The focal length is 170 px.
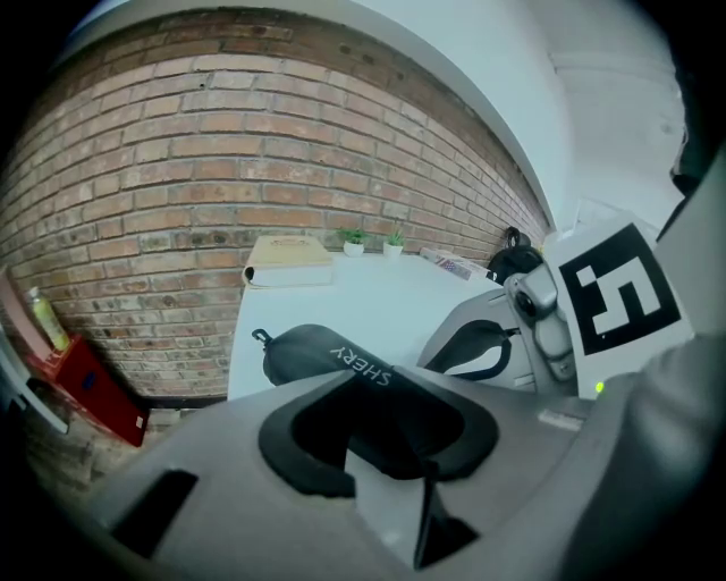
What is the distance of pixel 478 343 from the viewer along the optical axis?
0.444 feet

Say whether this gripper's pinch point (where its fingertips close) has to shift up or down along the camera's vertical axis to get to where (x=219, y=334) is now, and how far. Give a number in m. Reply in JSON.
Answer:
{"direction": "down", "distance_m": 0.102}

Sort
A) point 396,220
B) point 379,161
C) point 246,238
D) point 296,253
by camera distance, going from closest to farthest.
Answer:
point 296,253, point 246,238, point 379,161, point 396,220

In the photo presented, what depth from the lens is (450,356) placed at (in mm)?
140

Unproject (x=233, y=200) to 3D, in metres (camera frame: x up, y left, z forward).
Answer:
(0.221, 0.338, 0.337)

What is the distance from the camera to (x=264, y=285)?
0.898ft

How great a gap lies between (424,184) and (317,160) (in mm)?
397

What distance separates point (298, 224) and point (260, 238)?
11.5cm

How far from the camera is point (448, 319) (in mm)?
150

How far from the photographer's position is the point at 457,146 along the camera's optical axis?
1.795 feet

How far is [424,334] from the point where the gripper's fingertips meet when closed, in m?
0.163

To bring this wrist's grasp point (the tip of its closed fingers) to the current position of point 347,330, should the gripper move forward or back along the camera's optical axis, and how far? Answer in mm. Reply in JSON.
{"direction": "forward", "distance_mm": 120}

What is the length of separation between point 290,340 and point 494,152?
1.178 meters

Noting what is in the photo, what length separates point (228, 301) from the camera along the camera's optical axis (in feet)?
1.440

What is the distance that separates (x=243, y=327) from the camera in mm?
189

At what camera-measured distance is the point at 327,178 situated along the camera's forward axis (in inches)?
16.66

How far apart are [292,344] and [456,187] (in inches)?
33.29

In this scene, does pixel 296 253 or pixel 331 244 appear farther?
pixel 331 244

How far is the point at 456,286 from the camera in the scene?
0.469m

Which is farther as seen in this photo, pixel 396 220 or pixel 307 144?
pixel 396 220

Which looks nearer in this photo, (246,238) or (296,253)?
(296,253)

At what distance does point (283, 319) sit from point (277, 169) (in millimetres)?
386

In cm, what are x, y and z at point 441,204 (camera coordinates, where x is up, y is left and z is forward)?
(35.3, -31.3, 65.2)

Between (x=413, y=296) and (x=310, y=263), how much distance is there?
0.218 m

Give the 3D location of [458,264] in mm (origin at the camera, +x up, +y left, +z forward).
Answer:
(84, -330, 578)

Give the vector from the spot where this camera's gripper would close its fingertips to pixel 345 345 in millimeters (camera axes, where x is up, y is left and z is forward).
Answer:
(10, 25, 14)

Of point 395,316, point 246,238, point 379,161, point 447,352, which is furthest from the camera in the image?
point 379,161
